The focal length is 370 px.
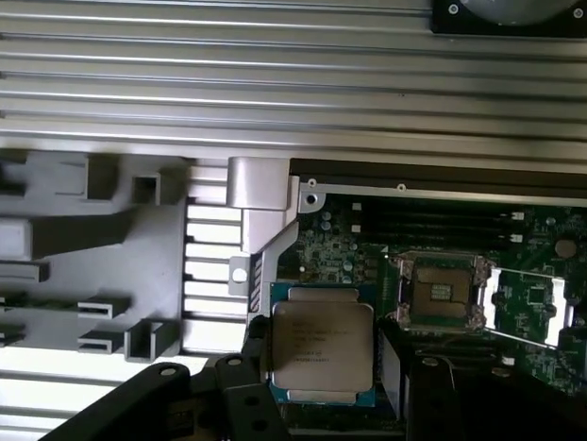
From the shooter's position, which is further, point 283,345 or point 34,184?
point 34,184

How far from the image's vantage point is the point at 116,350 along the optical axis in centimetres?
37.4

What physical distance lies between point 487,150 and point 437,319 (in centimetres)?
17.7

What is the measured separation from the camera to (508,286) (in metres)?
0.353

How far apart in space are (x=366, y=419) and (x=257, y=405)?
31.6 cm

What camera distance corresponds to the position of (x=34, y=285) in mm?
380

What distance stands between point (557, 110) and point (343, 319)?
36.8cm

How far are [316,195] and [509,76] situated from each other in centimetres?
29.1

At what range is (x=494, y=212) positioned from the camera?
1.143 feet

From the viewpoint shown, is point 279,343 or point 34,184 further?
point 34,184

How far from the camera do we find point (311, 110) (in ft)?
1.239

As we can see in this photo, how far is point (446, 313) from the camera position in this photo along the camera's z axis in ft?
1.153

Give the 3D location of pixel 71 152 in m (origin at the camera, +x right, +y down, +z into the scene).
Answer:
(-0.228, -0.070, 0.379)

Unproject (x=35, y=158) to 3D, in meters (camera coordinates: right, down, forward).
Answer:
(-0.265, -0.064, 0.378)

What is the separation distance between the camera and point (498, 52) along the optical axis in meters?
0.371

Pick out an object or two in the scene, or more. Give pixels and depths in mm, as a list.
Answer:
- socket (441, 293): 351 mm
- cpu (324, 339): 141 mm

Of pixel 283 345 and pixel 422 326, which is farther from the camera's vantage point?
pixel 422 326

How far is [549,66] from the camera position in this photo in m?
0.369
